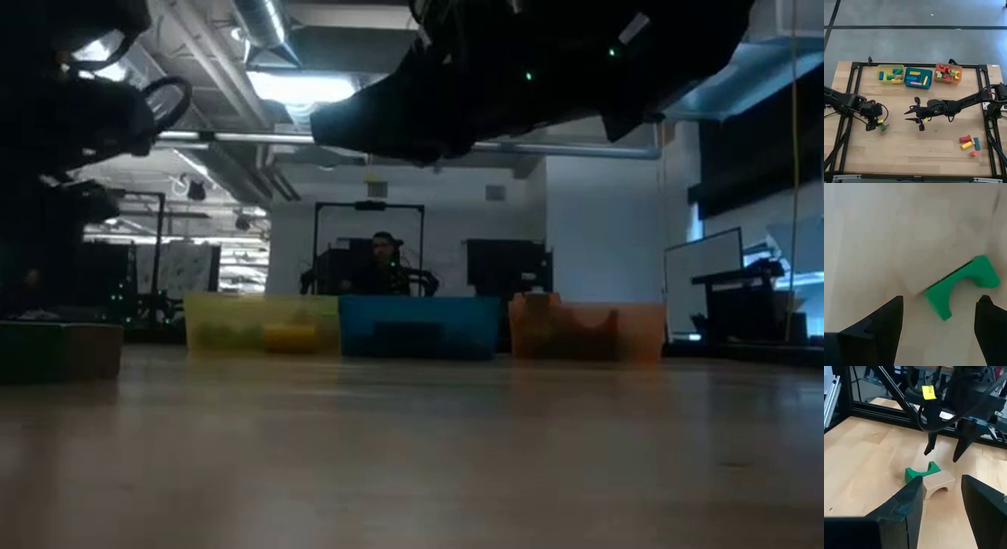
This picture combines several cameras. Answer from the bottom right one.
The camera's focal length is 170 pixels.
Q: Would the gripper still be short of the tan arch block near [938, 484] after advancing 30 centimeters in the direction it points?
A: No
